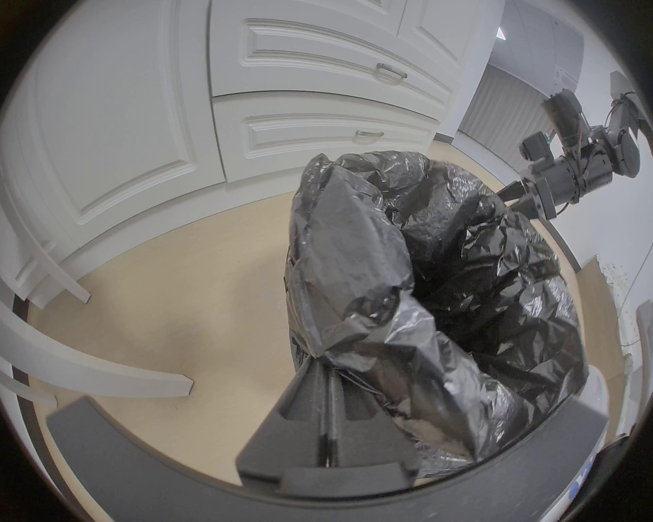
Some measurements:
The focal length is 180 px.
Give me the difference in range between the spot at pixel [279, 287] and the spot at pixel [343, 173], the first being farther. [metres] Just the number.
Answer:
0.228
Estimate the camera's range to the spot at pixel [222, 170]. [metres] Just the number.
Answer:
0.318
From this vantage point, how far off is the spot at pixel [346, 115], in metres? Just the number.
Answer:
0.357
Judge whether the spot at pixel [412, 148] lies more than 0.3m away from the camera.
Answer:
yep
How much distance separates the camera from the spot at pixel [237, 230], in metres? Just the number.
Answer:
0.377
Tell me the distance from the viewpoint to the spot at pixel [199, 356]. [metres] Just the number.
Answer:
0.223
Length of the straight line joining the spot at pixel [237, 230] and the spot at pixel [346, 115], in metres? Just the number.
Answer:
0.386
